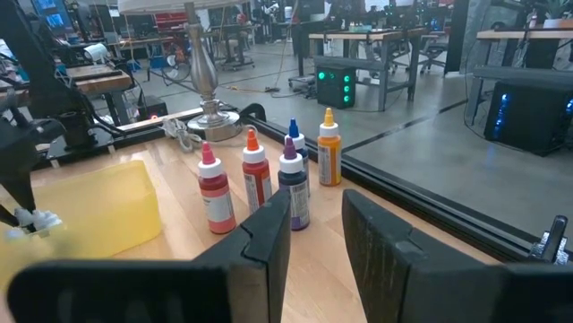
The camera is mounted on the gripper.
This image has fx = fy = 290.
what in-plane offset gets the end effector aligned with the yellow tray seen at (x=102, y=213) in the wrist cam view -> left 216 mm, then down 113 mm
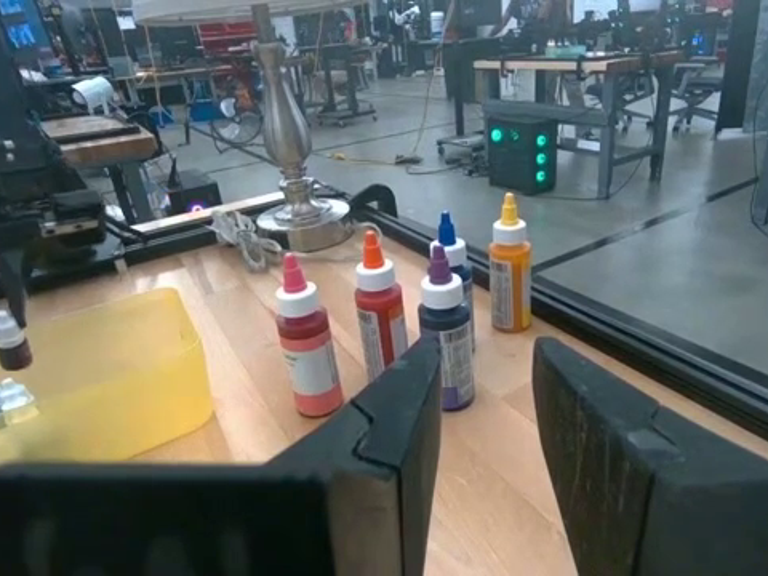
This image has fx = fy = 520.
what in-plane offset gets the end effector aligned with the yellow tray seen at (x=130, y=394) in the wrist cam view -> left 208 mm, then down 129 mm
